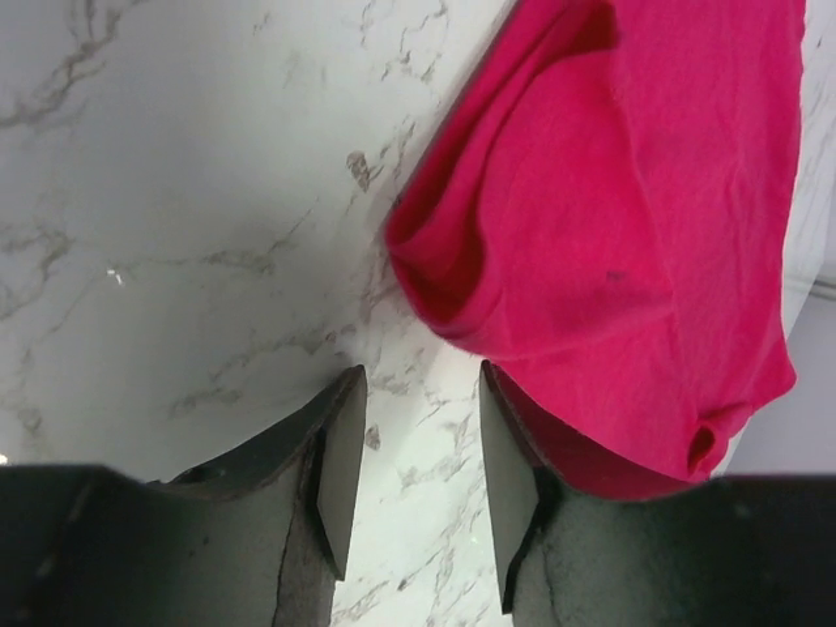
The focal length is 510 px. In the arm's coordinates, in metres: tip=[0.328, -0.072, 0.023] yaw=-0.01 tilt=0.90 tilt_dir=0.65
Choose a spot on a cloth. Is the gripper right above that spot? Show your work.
Cloth: pixel (588, 225)
Where the gripper would land: (386, 363)
Error right in the image ≈ 0.095 m
Error up in the image ≈ 0.031 m
Image right, in the arm's axes = (cos(yaw), sin(yaw)) = (cos(-0.01), sin(-0.01)) = (1.000, -0.010)
Image up, in the arm's axes = (-sin(yaw), cos(yaw)) = (0.010, 1.000)
Move = error right × image right + error up × image up = 0.095 × (1.000, -0.010) + 0.031 × (0.010, 1.000) = (0.095, 0.030) m
Goal = tip + move = (0.328, -0.072) + (0.095, 0.030) = (0.423, -0.042) m
Distance to move = √(0.095² + 0.030²) = 0.100 m
Lined up (within 0.02 m)? 0.100 ≥ 0.02, so no
